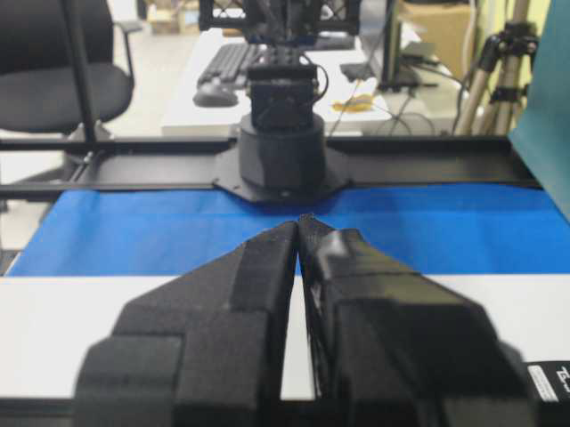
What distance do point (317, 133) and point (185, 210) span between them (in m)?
0.202

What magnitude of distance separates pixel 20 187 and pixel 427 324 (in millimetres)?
854

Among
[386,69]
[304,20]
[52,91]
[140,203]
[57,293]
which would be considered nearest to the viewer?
[57,293]

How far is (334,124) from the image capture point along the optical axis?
1370 mm

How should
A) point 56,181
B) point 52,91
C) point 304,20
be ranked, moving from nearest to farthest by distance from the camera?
1. point 304,20
2. point 56,181
3. point 52,91

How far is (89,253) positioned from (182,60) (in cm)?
335.7

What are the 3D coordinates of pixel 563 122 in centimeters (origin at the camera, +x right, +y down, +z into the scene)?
(35.8, -12.6, 73.4)

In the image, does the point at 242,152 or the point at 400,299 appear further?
the point at 242,152

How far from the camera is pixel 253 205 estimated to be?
0.774 meters

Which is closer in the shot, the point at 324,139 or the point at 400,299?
the point at 400,299

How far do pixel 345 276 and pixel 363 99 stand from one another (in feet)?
4.837

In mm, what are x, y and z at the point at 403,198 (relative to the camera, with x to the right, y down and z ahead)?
(166, -31, 786)

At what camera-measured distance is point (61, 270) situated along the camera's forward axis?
0.653 meters

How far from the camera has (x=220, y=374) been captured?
0.256 feet

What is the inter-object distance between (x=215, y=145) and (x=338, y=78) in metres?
0.815

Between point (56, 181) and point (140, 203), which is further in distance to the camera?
point (56, 181)

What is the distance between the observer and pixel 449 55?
7.342 ft

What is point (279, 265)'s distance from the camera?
110 millimetres

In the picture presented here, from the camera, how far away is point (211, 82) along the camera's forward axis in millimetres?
1602

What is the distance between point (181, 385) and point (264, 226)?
65.1cm

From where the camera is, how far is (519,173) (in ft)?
2.778

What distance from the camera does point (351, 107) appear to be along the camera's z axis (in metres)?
1.476

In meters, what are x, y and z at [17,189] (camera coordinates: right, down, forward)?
(-0.378, -0.046, 0.829)
